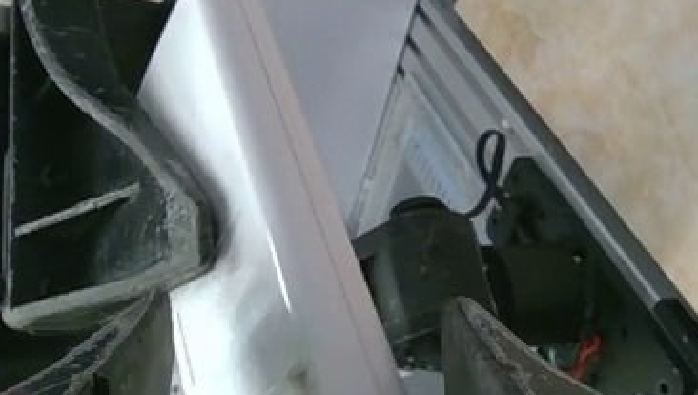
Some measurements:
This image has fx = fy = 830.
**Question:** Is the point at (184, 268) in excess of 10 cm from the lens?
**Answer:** Yes.

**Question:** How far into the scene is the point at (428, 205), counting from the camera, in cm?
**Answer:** Around 46.4 cm.

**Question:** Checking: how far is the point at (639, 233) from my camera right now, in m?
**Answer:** Around 0.466 m.

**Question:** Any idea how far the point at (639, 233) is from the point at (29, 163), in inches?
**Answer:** Around 13.9 in.

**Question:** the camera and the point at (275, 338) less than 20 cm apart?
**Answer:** Yes.

